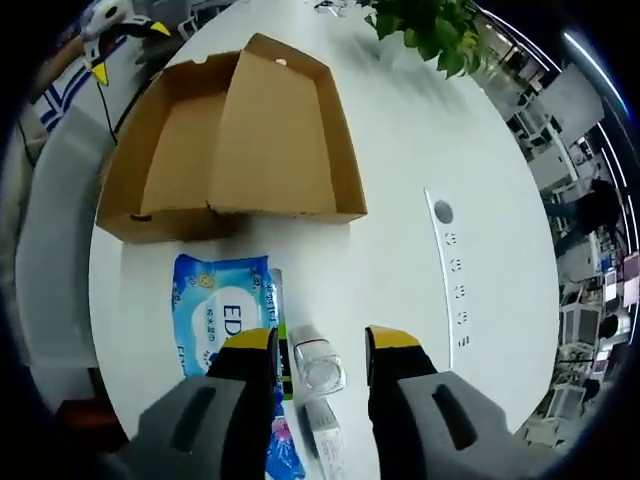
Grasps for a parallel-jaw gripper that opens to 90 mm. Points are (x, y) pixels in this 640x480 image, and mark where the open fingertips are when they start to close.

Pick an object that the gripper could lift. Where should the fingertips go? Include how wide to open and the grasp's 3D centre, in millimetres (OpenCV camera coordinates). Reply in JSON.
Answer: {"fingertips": [[283, 373], [347, 349]], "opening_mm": 51, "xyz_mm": [-4, 93, 135]}

